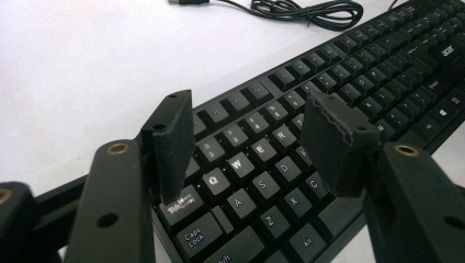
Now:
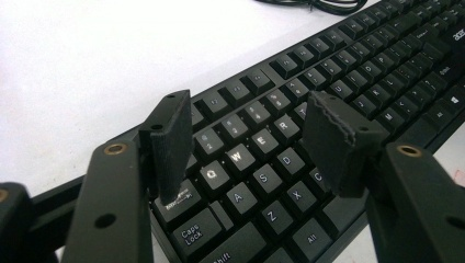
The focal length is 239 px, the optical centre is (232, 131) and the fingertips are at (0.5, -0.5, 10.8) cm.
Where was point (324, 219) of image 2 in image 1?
[319, 224]
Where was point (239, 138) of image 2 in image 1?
[240, 147]
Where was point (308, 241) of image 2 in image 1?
[304, 245]
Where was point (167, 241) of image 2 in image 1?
[170, 243]
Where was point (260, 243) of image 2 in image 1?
[258, 246]
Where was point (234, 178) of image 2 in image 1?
[234, 184]
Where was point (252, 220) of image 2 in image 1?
[251, 225]
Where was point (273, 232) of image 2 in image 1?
[271, 236]
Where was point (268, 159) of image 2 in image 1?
[266, 167]
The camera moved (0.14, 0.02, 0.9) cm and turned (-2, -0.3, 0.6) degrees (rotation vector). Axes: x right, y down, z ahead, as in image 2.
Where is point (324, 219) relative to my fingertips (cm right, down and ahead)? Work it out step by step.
Match in image 1: (319, 224)
Lens distortion: small
Without the rotation = (319, 224) rotated by (2, 0.3, -0.6) degrees = (320, 214)
Disparity in y = 214 - 219 = -5 px, too small to triangulate
Estimated depth: about 13.1 cm
Right of the camera = (x - centre x) * depth / focal length = (324 - 232) * 13.1 / 239 = 5.0 cm
Down from the camera = (y - centre y) * depth / focal length = (219 - 131) * 13.1 / 239 = 4.8 cm
Offset = (right, down, depth) - fingertips = (5.0, 4.8, 13.1) - (0.5, -0.5, 10.8) = (4.5, 5.3, 2.3) cm
Between the fingers? no
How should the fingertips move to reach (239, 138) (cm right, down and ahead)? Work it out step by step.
Match in image 1: (240, 147)
Lens distortion: small
Without the rotation = (240, 147) rotated by (2, 0.3, -0.6) degrees = (241, 139)
Disparity in x = 241 - 239 = 2 px, too small to triangulate
Estimated depth: about 14.8 cm
Right of the camera = (x - centre x) * depth / focal length = (239 - 232) * 14.8 / 239 = 0.4 cm
Down from the camera = (y - centre y) * depth / focal length = (138 - 131) * 14.8 / 239 = 0.4 cm
Offset = (right, down, depth) - fingertips = (0.4, 0.4, 14.8) - (0.5, -0.5, 10.8) = (-0.1, 0.9, 4.0) cm
Between the fingers? no
